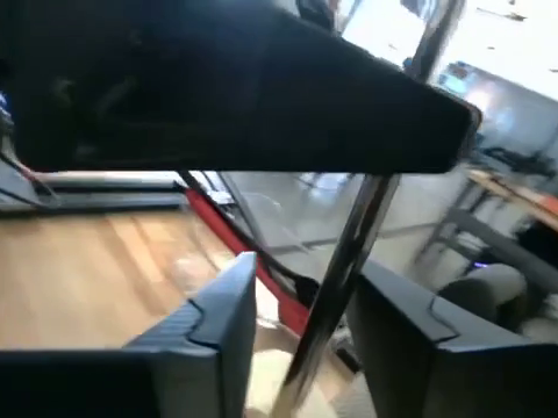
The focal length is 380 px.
point (148, 110) distance from lens (feet) = 0.2
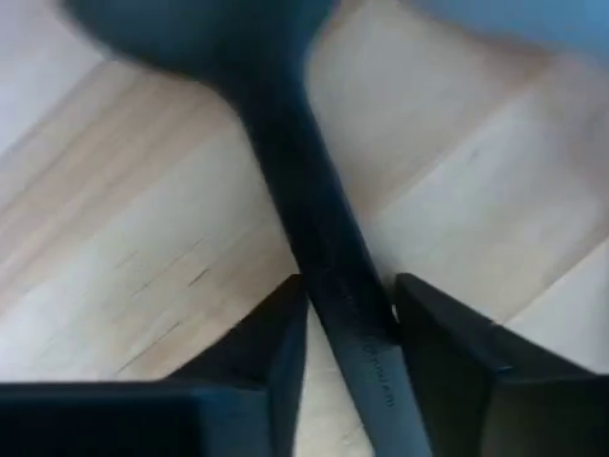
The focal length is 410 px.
point (562, 66) distance from lens (feet) = 0.3
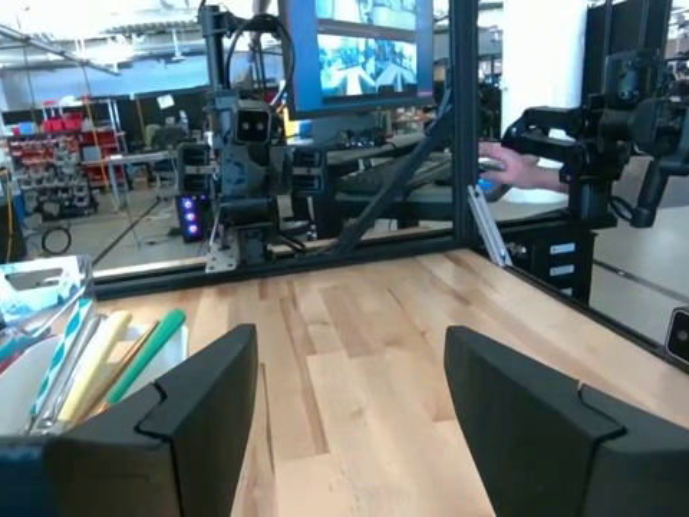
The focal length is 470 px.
point (205, 422) distance from lens (feet) = 0.2
